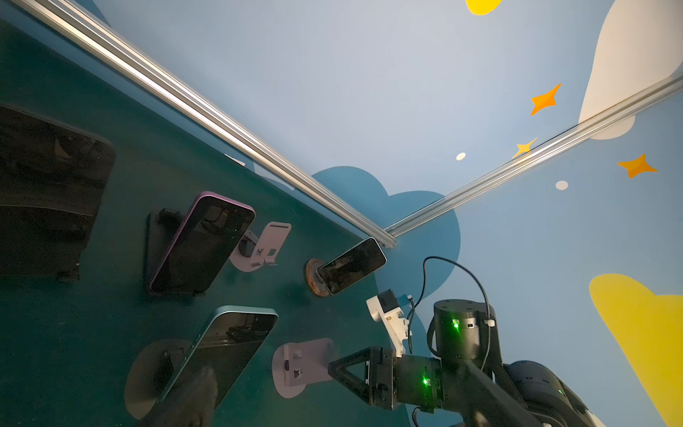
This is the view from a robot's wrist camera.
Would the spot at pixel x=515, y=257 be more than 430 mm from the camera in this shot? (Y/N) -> Y
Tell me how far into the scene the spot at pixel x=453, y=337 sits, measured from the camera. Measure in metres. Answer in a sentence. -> The z-distance from the camera to the spot at pixel x=453, y=337 is 0.267 m.
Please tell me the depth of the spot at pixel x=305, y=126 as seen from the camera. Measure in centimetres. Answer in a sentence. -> Looking through the camera, the spot at pixel x=305, y=126 is about 49.4 cm away.
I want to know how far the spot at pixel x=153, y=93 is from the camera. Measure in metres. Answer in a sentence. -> The distance from the camera to the spot at pixel x=153, y=93 is 0.355 m.
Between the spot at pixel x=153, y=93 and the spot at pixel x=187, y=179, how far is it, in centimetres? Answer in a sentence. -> A straight line from the spot at pixel x=187, y=179 to the spot at pixel x=153, y=93 would be 12.3 cm long.
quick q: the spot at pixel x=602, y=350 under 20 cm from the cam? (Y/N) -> N
